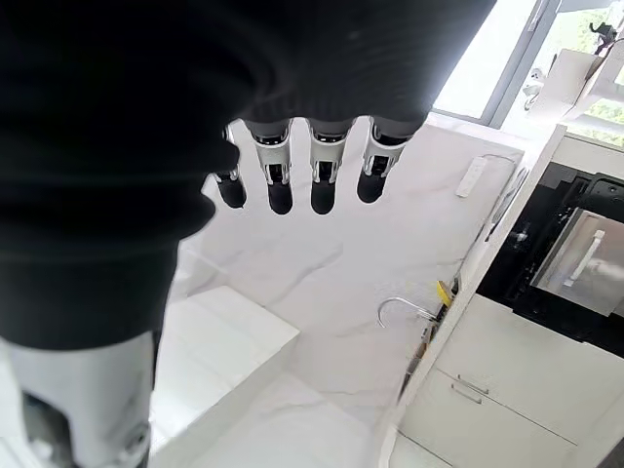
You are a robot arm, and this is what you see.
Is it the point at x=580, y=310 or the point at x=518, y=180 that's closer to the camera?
the point at x=580, y=310

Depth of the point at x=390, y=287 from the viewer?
6.4 feet

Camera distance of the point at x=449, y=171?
5.7 feet

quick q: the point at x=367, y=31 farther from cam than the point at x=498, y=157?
nope

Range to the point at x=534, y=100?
4.4 feet

